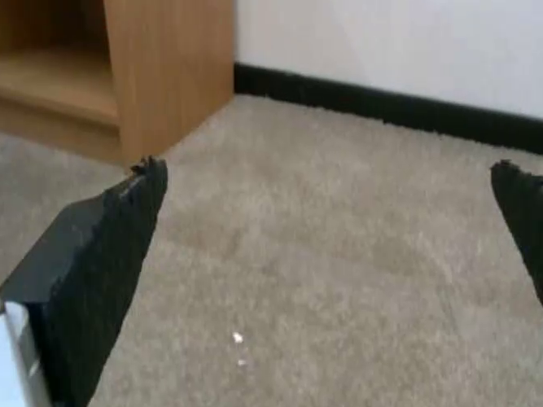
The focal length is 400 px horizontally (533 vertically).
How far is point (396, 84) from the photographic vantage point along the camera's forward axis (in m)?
0.70

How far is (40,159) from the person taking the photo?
1.982 feet

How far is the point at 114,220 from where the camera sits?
0.300 ft

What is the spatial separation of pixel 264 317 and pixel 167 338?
8.7 cm

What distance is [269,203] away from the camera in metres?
0.52

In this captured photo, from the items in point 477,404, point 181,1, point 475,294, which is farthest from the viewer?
point 181,1

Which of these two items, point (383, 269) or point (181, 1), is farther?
point (181, 1)

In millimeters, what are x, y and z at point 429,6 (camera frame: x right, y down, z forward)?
(262, -246, 630)

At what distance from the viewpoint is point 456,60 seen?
0.65 m

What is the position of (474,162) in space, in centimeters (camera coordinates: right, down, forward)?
(32.4, -4.9, 61.0)

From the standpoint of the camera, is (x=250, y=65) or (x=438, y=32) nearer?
(x=438, y=32)

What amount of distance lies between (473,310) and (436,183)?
0.21 metres

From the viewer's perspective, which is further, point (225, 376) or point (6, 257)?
point (6, 257)

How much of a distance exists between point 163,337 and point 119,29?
12.23 inches

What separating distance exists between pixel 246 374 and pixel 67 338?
0.27m

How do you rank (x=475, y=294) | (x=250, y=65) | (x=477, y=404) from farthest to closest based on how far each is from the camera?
(x=250, y=65) → (x=475, y=294) → (x=477, y=404)

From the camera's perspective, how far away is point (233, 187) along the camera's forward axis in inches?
21.72

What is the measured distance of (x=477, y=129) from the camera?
0.66 meters

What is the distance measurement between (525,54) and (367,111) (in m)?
0.27

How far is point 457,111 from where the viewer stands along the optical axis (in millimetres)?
666

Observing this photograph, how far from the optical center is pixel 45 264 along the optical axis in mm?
77

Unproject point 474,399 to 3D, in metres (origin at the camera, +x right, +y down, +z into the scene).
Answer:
(0.164, 0.119, 0.315)

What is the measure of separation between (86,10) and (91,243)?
972 millimetres
